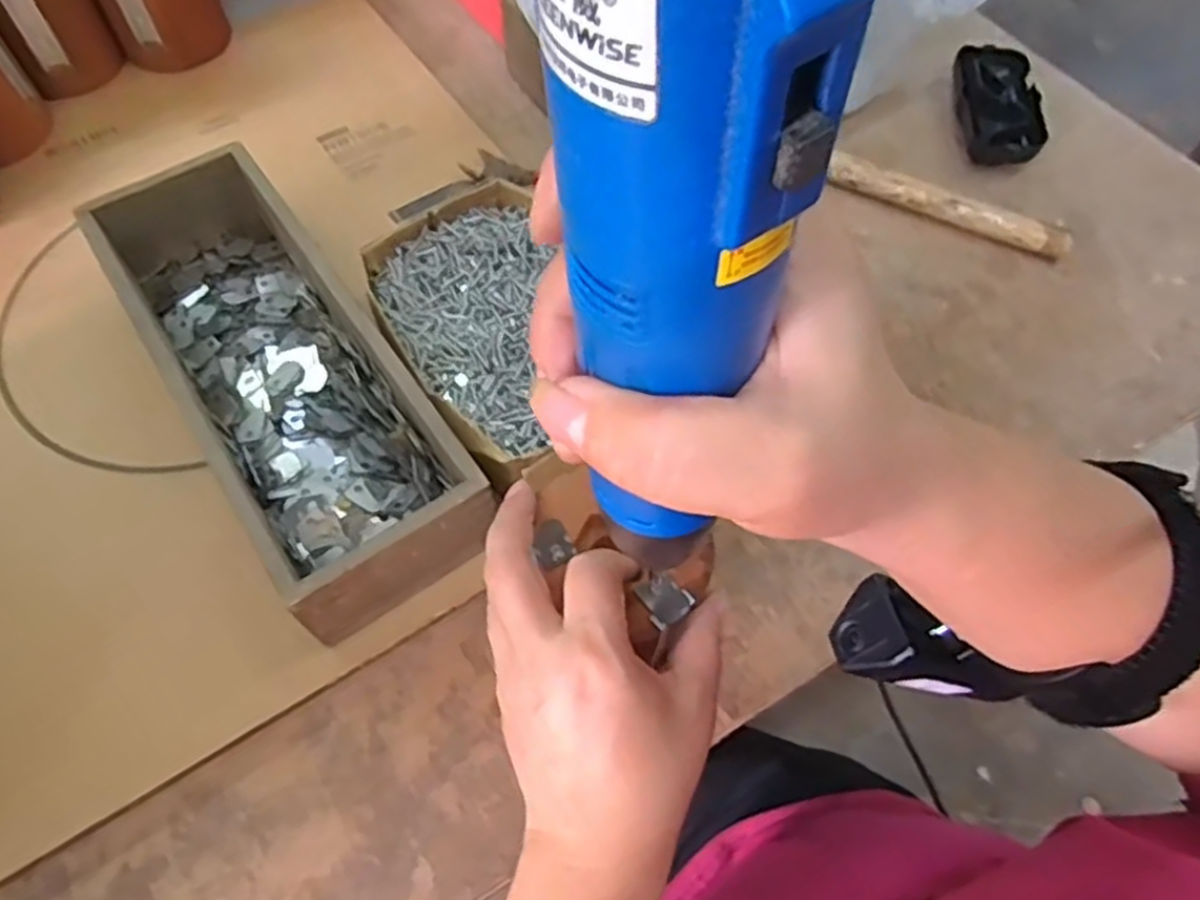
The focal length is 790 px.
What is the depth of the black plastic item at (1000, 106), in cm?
56.9
